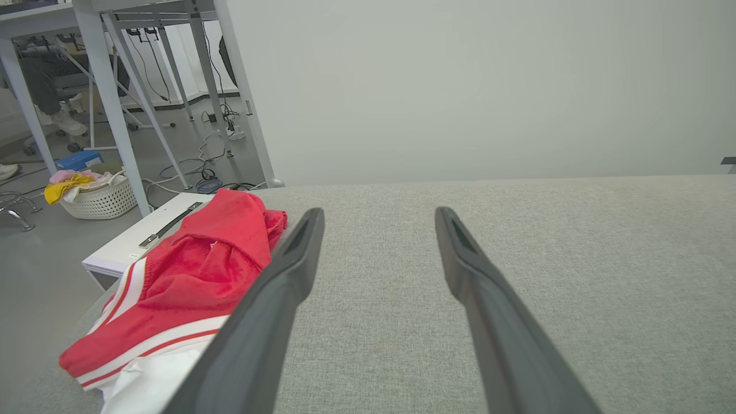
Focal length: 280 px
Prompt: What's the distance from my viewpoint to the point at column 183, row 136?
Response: 198.6 cm, roughly.

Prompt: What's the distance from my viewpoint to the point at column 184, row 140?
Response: 192.1 cm, roughly.

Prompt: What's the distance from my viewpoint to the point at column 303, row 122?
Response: 67.4 cm, roughly.

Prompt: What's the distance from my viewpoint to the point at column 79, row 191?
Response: 102.5 cm, roughly.

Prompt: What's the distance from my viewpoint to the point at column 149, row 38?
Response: 217.8 cm, roughly.

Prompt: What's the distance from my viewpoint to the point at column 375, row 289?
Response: 28.0 cm, roughly.

